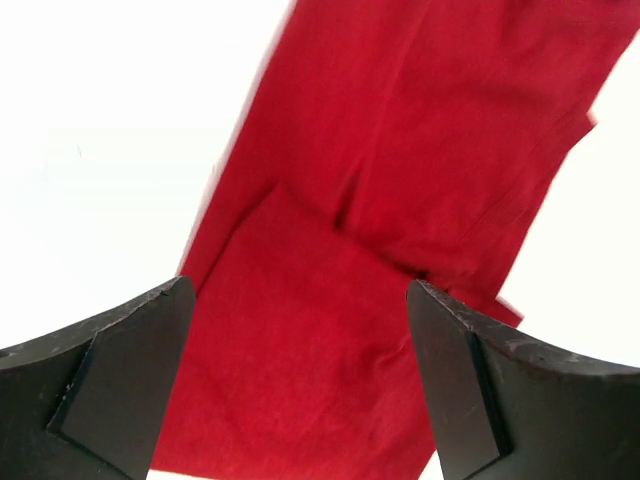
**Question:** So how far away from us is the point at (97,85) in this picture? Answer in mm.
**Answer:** 191mm

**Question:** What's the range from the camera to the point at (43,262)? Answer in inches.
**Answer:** 8.1in

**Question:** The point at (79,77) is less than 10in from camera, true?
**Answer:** yes

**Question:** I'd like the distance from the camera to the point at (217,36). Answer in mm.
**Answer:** 203mm

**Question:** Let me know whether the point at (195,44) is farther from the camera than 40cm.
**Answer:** no

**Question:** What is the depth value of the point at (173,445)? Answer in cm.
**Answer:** 24.6cm

